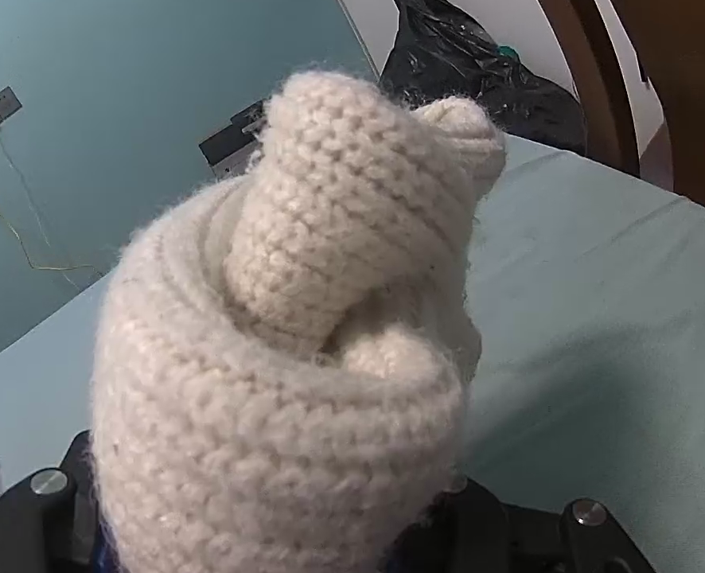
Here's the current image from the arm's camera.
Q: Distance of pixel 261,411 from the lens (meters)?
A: approximately 0.062 m
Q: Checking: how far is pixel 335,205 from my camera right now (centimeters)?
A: approximately 7.0 cm
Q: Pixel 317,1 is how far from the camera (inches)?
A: approximately 66.1 in
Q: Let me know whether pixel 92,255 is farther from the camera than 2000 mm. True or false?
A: false
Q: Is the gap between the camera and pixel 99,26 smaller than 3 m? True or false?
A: true
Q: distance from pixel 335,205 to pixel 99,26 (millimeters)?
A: approximately 1792 mm
